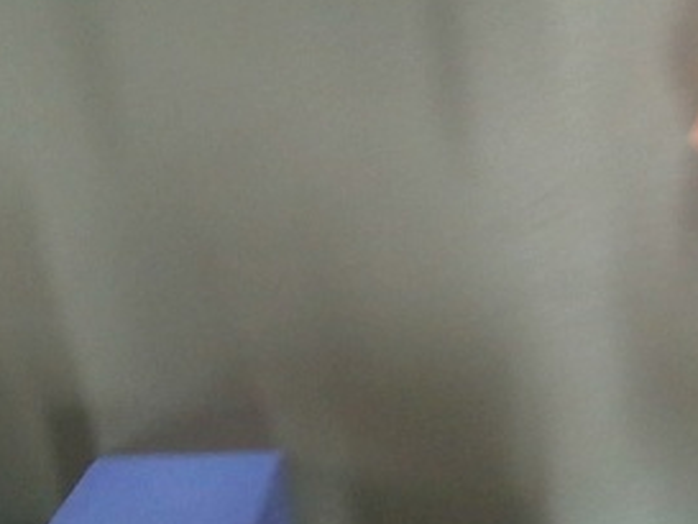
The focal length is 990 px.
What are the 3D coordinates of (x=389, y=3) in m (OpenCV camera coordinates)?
(0.011, -0.070, 0.270)

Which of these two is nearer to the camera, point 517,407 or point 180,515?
point 180,515

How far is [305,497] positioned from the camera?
0.315 meters

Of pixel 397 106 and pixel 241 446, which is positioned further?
pixel 241 446

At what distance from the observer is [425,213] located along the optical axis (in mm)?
285

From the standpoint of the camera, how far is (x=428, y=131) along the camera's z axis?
0.913ft

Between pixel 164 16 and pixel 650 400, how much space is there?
17.9 centimetres

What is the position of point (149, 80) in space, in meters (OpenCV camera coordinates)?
(-0.056, -0.051, 0.283)

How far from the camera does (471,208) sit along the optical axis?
0.283 m

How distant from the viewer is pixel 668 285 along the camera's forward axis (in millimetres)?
283

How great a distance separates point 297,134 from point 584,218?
8.5 centimetres

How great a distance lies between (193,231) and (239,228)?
0.014 m

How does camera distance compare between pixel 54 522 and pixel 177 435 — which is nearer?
pixel 54 522

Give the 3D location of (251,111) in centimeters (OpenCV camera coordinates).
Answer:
(-2.7, -4.3, 28.2)

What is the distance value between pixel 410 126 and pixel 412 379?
77 millimetres

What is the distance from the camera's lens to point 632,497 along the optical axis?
30.3 centimetres

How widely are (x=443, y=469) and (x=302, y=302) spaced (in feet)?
0.224

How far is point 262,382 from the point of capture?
12.00 inches

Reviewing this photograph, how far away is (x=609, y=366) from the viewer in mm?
292

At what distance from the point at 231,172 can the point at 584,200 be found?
10.1cm

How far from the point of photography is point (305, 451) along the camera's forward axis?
0.310 m
